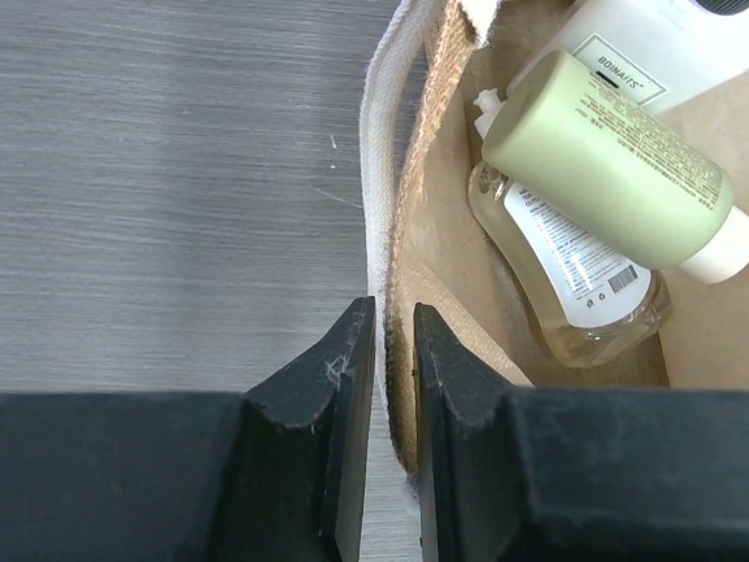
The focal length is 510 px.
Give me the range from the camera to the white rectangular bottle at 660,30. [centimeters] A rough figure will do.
22 cm.
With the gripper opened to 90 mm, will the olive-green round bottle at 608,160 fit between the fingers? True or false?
True.
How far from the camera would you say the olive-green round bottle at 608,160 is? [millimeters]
251 mm.
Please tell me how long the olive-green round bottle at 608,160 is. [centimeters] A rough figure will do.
16 cm.
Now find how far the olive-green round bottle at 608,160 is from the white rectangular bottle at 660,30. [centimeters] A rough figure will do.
6 cm.
